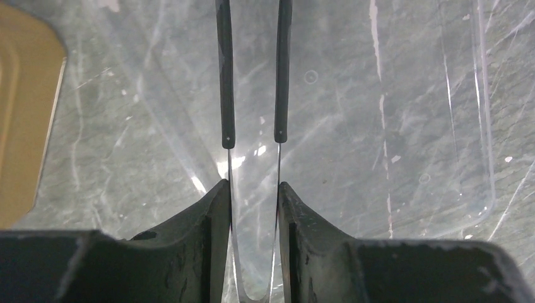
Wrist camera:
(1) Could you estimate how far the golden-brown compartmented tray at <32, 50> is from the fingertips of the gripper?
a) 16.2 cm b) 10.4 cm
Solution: a
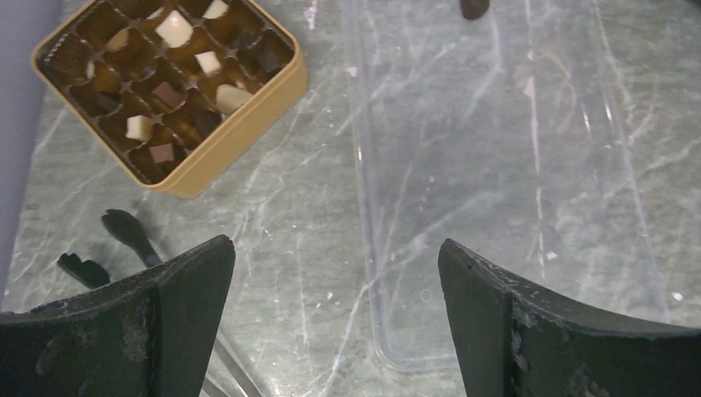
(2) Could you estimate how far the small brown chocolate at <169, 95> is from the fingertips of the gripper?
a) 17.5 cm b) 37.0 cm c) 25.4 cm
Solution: c
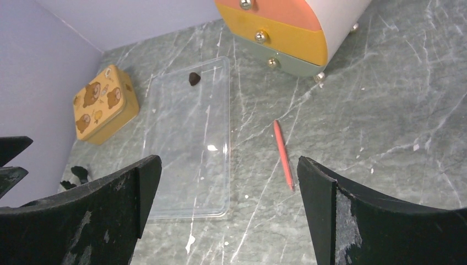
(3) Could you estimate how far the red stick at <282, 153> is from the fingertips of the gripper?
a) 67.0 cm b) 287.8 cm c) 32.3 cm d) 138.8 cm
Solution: c
